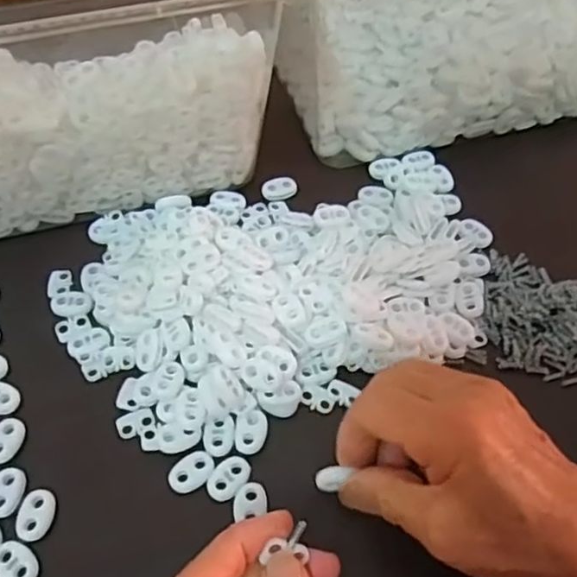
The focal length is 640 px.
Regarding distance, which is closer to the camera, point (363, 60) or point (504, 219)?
point (504, 219)

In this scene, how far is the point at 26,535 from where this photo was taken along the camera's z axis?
0.933 ft

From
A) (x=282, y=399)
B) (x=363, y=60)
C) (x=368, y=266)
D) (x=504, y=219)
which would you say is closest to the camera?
(x=282, y=399)

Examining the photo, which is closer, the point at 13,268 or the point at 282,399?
the point at 282,399

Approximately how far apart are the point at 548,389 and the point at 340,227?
0.478 ft

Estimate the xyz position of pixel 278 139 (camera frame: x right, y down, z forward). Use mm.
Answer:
(-7, -102, 435)

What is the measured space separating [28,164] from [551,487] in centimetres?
29.7

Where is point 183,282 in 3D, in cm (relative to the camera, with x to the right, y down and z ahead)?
(-5.6, -0.3, 34.2)

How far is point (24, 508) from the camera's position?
29.0 centimetres

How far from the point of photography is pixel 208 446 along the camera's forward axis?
311mm

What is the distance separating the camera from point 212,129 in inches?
14.31

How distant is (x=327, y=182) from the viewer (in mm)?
421

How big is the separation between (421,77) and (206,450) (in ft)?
0.927

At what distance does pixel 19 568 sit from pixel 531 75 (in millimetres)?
408

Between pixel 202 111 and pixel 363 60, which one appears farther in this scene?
pixel 363 60

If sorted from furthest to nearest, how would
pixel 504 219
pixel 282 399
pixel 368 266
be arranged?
pixel 504 219
pixel 368 266
pixel 282 399

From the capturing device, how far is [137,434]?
315mm

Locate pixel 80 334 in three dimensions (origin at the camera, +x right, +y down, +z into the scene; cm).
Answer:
(-11.3, 2.5, 34.6)

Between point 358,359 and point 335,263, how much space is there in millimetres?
59

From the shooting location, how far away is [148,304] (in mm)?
339

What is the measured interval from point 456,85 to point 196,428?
10.85 inches

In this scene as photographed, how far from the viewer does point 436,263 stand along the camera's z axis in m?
0.363

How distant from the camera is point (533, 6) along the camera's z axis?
0.471 metres
